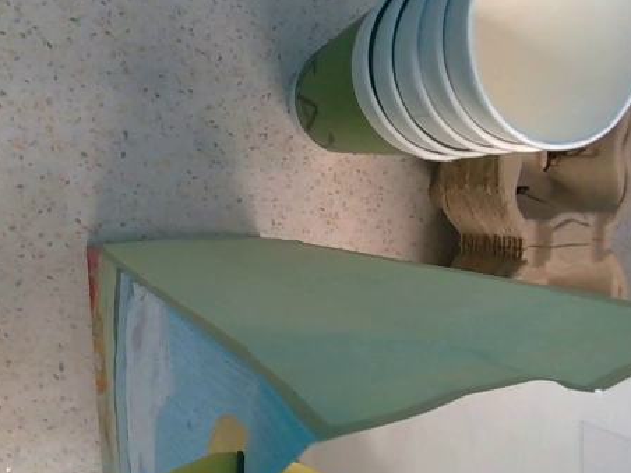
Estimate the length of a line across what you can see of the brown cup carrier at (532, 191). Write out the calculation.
Actual span ≈ 11.5 cm
Edges: (432, 184), (628, 199)
Span in pixels = √((628 - 432)² + (199 - 184)²) = 197 px
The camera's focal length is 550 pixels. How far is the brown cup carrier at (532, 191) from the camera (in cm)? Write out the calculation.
Distance = focal length × actual span / span in pixels = 550 × 11.5 / 197 = 32.1 cm
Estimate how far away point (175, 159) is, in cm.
32.7
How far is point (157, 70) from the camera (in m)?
0.316
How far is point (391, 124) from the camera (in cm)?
24.8
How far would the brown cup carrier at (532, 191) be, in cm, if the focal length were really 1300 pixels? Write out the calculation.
Distance = focal length × actual span / span in pixels = 1300 × 11.5 / 197 = 75.9 cm
